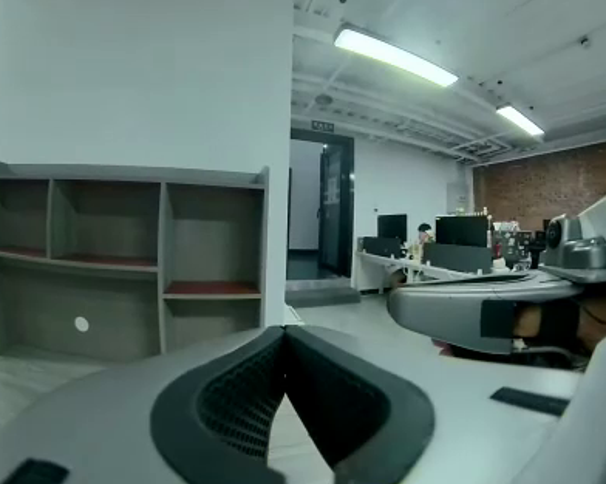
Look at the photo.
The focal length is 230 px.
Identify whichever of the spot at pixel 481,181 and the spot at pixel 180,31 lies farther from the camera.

Farther: the spot at pixel 481,181

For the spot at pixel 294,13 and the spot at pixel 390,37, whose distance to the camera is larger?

I think the spot at pixel 390,37.

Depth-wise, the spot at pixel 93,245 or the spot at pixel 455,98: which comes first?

The spot at pixel 93,245, I think.

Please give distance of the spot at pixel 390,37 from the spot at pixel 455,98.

It comes to 144 centimetres.

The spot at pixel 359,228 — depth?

382 centimetres, roughly.

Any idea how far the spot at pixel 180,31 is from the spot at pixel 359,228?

It's about 359 centimetres.

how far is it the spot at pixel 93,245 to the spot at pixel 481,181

~599 centimetres

